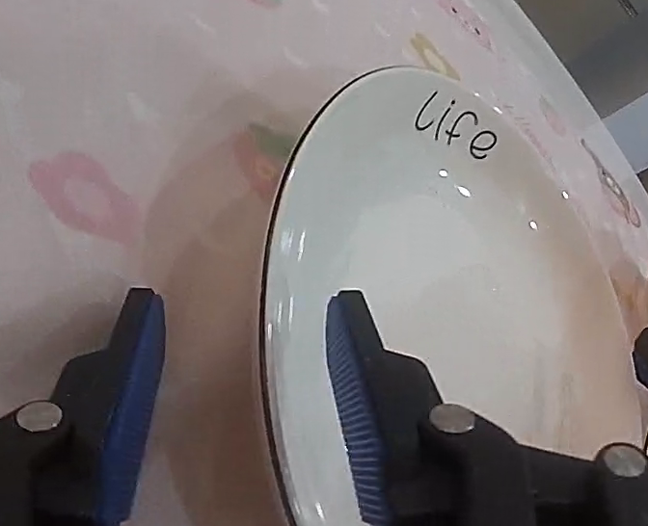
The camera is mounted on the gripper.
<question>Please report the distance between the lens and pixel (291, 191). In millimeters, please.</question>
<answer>126 millimeters</answer>
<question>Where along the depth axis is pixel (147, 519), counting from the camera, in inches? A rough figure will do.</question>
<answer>5 inches</answer>
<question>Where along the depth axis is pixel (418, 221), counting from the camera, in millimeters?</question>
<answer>203 millimeters</answer>
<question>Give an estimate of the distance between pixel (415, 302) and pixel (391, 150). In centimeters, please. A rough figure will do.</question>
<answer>5 centimeters</answer>
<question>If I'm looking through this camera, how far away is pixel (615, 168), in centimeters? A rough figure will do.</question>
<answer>44 centimeters</answer>
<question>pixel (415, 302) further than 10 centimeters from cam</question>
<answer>yes</answer>
